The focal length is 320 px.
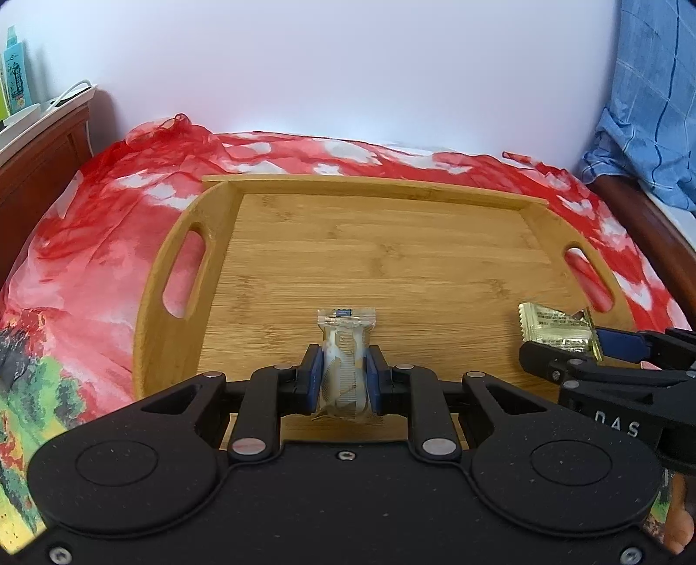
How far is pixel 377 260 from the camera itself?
24.9 cm

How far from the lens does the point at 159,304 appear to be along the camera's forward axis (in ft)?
0.558

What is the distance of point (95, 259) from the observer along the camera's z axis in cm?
23.8

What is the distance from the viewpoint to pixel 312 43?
404 mm

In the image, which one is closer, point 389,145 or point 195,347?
point 195,347

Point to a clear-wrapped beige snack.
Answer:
(346, 361)

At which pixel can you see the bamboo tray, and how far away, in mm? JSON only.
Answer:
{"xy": [392, 244], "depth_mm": 264}

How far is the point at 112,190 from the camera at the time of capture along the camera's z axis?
1.100 feet

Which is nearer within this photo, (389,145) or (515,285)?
(515,285)

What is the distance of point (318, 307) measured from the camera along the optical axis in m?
0.214

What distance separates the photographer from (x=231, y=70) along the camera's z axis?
0.422m

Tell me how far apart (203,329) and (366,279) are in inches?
4.70

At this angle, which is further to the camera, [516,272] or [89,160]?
[89,160]

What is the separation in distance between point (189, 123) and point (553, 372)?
587mm

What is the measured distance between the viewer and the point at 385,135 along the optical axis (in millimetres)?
521

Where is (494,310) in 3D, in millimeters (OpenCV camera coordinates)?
(111, 28, 224)

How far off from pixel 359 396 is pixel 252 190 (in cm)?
23.2

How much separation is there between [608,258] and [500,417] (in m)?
0.394

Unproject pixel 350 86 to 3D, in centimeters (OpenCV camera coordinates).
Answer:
(0.8, -30.0, 45.9)
